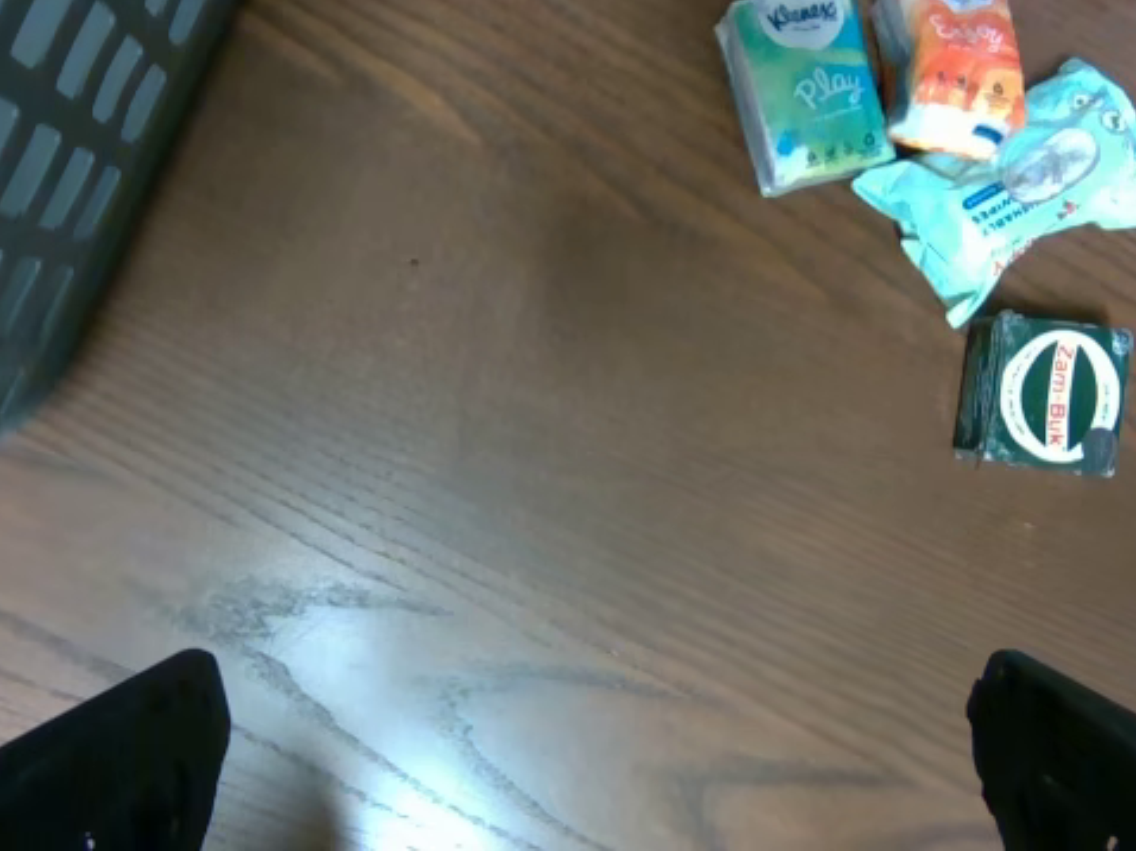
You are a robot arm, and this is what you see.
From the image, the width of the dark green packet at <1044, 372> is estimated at 0.065 metres.
